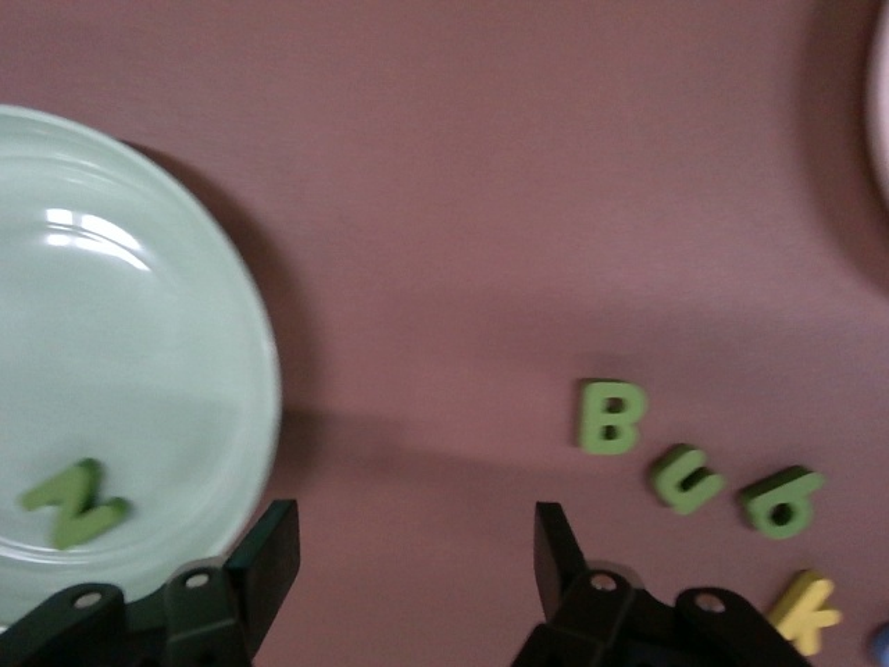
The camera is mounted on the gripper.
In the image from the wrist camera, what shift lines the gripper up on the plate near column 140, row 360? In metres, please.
Needs 0.116 meters to the left and 0.049 meters up to point at the plate near column 140, row 360.

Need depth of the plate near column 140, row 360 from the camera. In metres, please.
Maybe 0.219 meters.

